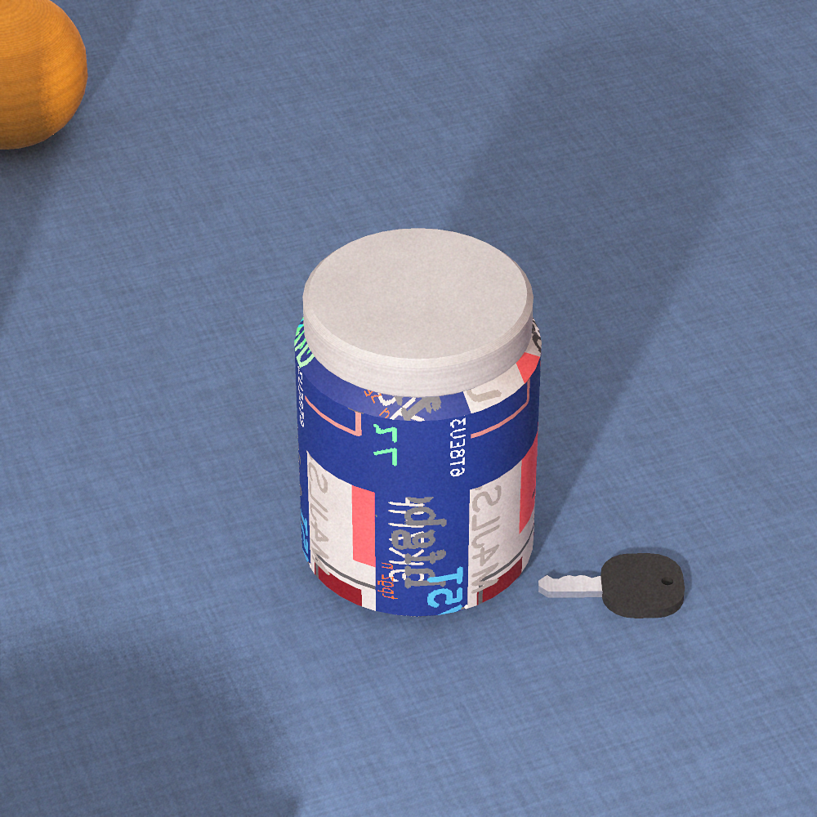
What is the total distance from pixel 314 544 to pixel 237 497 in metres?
0.057

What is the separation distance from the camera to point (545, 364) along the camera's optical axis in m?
0.942

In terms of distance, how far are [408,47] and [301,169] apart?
0.340 ft

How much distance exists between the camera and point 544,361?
37.16 inches

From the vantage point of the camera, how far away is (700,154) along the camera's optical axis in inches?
41.32

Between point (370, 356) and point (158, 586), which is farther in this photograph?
point (158, 586)

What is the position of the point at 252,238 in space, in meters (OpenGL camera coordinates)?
(-0.061, 0.067, -1.004)

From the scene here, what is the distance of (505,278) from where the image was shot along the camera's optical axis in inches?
31.57

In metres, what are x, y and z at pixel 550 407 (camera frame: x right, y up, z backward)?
(0.051, 0.000, -0.923)

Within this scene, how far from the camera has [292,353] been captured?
948 millimetres

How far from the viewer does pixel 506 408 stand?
2.594 feet

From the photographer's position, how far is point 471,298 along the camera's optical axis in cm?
79.4

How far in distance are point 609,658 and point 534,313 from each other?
0.184m

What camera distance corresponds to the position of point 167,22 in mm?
1130

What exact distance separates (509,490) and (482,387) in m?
0.045

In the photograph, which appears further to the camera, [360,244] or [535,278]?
[535,278]
